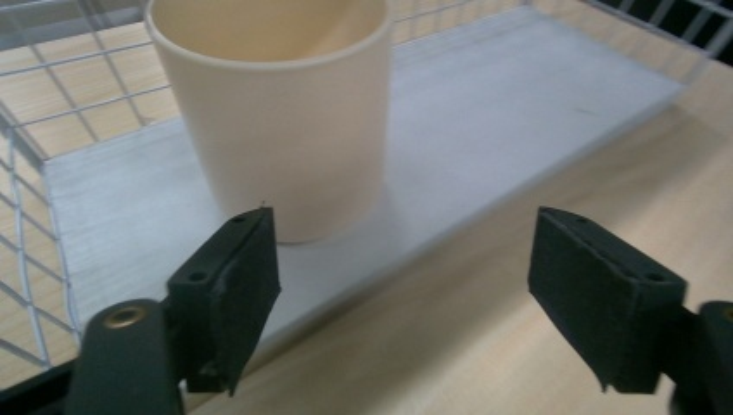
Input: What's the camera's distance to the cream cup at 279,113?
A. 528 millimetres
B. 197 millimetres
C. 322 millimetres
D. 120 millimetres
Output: D.
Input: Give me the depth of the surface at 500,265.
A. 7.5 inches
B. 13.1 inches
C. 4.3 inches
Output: A.
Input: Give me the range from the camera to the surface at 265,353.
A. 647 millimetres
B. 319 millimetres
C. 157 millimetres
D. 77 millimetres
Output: C.
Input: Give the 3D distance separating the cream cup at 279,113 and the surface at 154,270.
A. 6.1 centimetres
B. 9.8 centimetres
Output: B.
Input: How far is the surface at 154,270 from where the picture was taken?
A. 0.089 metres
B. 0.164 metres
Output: B.
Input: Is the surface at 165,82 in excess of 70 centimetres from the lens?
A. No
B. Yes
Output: A.
